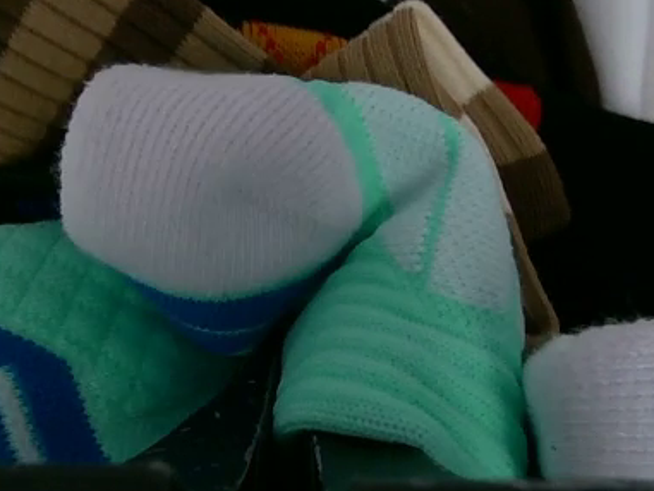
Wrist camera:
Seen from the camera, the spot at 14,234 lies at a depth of 4.4 inches.
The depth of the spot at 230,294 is 3.8 inches.
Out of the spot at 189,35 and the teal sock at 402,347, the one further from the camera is the spot at 189,35.
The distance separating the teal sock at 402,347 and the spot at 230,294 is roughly 1.0 inches.
